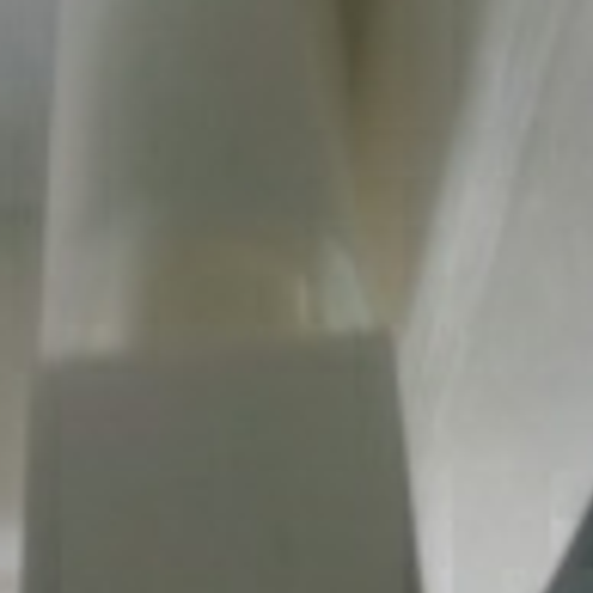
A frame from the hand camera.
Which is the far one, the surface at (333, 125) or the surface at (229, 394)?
the surface at (333, 125)
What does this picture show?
It is a blurry close-up of a grey block-like shape with a paler, hazy form above it and a light surface to the right.
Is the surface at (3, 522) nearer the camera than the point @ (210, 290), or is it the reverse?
the point @ (210, 290)
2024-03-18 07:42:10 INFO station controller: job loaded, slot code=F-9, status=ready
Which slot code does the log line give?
F-9
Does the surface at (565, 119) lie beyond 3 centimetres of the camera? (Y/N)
Y
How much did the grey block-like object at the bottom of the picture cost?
The photo can't show that.
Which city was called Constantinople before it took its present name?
Istanbul, in Turkey, was formerly called Constantinople.
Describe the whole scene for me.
The view is very blurry and made up mostly of dull grey and greenish-grey shapes. A flat, dark grey block-like shape fills the lower part, with a paler, hazy shape rising above it. A light grey surface lies on the right, bordered by a pale slanting band.
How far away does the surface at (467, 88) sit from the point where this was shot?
about 8.1 centimetres
